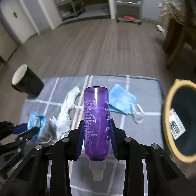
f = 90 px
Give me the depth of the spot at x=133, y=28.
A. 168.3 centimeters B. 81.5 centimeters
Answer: B. 81.5 centimeters
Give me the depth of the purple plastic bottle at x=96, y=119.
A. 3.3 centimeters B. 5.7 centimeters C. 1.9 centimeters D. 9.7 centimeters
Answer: D. 9.7 centimeters
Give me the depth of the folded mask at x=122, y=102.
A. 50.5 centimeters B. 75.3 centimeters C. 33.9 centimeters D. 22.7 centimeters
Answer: D. 22.7 centimeters
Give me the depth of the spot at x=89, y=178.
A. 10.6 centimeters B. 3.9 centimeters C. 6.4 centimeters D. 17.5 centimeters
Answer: D. 17.5 centimeters
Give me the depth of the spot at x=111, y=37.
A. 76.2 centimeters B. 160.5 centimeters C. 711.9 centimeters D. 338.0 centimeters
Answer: A. 76.2 centimeters
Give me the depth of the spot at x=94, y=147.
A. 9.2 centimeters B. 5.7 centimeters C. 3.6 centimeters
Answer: A. 9.2 centimeters
